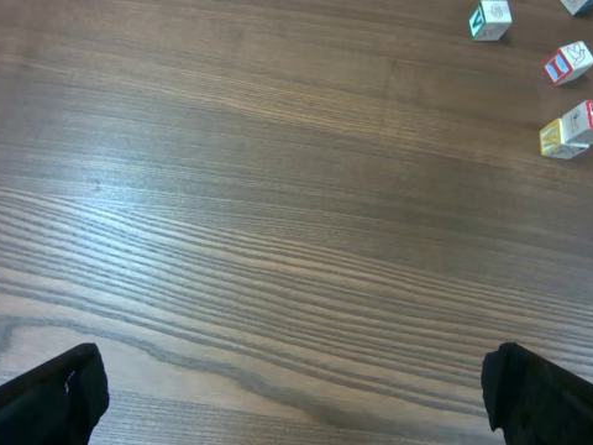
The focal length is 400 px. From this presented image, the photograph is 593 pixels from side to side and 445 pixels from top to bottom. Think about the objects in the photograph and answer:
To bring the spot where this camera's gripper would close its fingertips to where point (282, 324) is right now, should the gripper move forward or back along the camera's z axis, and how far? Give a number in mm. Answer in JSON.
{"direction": "forward", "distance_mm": 259}

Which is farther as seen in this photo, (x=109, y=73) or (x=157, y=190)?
(x=109, y=73)

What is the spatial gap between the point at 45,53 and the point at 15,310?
25.7 cm

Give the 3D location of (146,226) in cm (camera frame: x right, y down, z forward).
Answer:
(-13.7, 0.4, 36.9)

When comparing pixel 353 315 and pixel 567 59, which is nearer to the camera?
pixel 353 315

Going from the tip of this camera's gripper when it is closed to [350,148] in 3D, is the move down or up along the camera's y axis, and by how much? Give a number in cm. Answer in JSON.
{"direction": "up", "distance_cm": 10.8}

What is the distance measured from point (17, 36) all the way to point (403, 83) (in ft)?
1.325

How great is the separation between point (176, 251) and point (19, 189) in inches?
6.17

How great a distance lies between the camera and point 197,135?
0.396 metres

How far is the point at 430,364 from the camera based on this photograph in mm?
355

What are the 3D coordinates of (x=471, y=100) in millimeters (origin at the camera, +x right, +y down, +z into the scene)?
(190, -132, 431)

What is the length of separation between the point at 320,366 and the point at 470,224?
0.656 ft

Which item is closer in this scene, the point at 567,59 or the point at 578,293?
the point at 578,293

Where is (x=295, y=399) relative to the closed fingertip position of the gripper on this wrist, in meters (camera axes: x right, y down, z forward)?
(-0.001, 0.117, 0.244)

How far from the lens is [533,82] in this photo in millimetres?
444

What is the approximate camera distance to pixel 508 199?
40.3 cm

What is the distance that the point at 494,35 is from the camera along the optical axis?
44.6 centimetres

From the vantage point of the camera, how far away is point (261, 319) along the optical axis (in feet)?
1.163

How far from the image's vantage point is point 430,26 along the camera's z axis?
1.487 feet

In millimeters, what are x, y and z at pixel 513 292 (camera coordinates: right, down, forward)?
(207, 67, 378)

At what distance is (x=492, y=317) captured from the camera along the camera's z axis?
37.0 cm

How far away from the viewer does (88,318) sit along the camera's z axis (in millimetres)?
344

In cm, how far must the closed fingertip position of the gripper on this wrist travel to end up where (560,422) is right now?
5.4

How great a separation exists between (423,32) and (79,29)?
1.219ft

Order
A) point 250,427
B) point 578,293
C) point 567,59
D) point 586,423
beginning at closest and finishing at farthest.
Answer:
point 586,423, point 250,427, point 578,293, point 567,59

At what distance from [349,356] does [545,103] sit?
13.80 inches

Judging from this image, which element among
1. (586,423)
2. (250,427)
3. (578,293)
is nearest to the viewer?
(586,423)
